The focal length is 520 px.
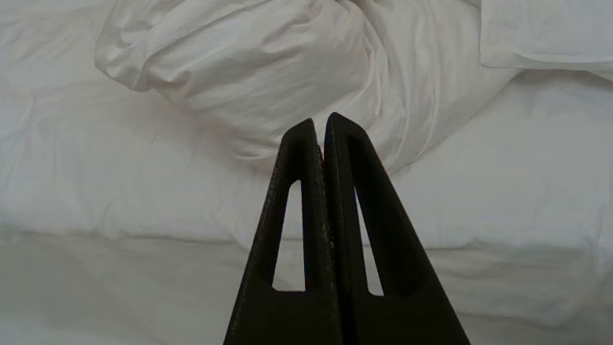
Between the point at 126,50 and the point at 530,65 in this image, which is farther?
the point at 530,65

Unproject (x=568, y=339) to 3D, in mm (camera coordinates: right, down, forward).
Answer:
(239, 153, 496)

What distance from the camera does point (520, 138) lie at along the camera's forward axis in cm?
47.7

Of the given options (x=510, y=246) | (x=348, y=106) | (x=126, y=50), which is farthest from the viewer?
(x=510, y=246)

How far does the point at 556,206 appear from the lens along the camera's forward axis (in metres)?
0.445

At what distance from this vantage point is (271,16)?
1.162 feet

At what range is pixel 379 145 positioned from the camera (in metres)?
0.421

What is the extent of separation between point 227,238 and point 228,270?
0.137ft

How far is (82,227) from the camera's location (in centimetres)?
46.1

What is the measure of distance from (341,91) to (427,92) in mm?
84

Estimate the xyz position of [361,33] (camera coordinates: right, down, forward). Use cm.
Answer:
(4.4, -11.2, 42.2)

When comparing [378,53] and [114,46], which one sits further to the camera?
[378,53]

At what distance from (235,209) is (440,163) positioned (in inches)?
7.24

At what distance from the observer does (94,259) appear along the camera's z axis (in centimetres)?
48.1

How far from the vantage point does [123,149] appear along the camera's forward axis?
19.05 inches

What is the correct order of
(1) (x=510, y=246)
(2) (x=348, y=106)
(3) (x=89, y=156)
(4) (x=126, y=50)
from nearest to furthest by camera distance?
(4) (x=126, y=50) → (2) (x=348, y=106) → (1) (x=510, y=246) → (3) (x=89, y=156)

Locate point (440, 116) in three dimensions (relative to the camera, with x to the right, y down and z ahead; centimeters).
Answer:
(11.3, -4.8, 44.9)

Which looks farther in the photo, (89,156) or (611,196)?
(89,156)

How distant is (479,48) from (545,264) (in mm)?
196

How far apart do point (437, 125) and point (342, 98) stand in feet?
0.311

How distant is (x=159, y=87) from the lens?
1.206 ft

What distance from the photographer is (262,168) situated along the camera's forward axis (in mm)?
452

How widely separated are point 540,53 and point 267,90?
10.73 inches
